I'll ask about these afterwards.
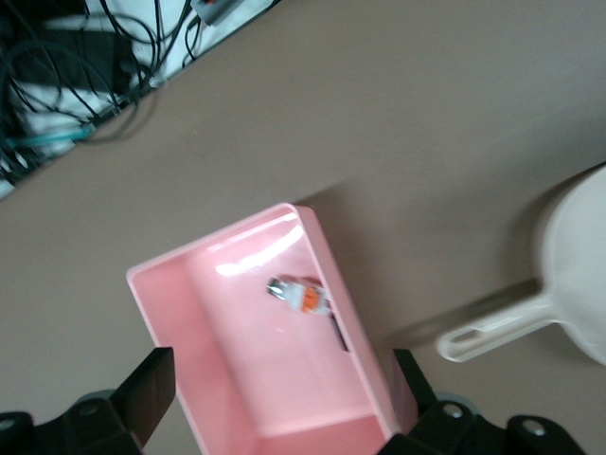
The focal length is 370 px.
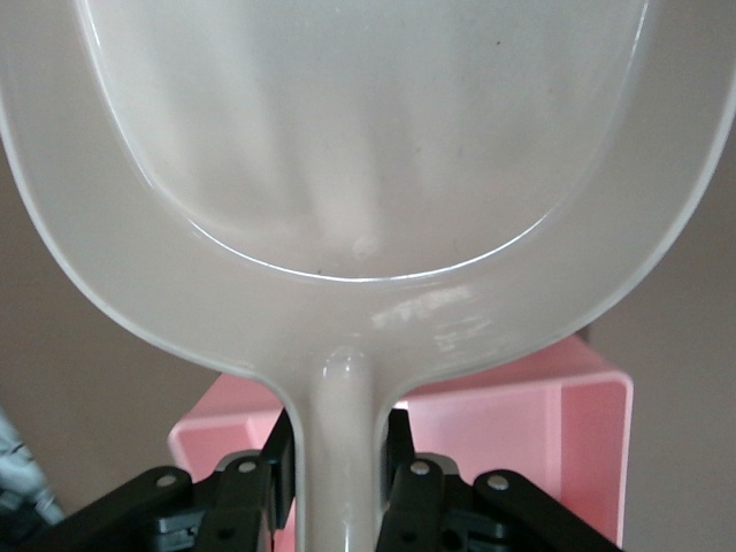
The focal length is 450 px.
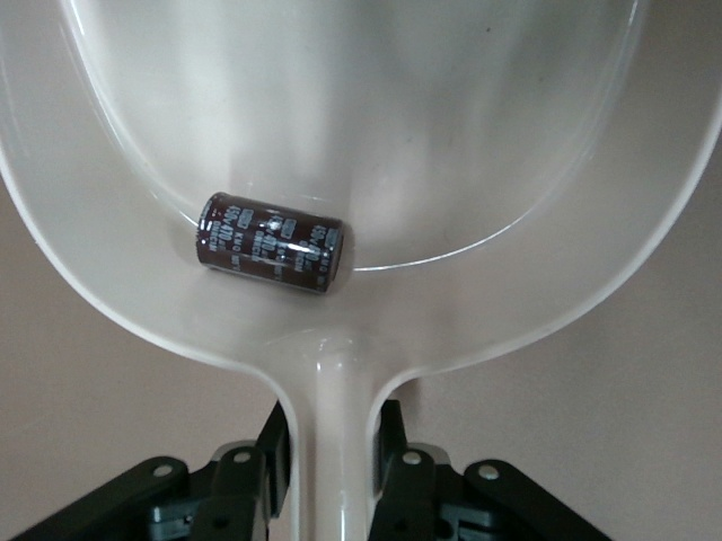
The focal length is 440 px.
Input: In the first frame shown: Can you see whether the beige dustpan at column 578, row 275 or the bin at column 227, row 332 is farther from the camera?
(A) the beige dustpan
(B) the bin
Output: (B)
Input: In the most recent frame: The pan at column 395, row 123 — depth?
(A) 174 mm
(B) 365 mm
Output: (A)
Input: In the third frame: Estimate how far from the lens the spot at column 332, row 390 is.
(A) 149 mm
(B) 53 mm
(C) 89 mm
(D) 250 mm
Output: (A)
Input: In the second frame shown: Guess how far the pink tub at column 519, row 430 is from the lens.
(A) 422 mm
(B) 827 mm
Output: (A)
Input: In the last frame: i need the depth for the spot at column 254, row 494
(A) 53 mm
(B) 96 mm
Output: (B)
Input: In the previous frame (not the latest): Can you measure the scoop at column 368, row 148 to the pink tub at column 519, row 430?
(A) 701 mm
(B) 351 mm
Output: (B)
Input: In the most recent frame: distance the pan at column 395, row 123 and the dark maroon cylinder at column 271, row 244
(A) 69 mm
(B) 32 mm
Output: (A)
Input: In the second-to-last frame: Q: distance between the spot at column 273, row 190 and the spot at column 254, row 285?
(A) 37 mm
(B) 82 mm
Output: (A)
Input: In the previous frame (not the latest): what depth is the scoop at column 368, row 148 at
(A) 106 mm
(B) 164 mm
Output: (B)
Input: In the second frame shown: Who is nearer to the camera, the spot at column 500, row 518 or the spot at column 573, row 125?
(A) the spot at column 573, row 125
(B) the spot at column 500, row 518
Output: (B)
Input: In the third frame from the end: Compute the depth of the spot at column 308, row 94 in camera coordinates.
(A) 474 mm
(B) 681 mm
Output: (A)
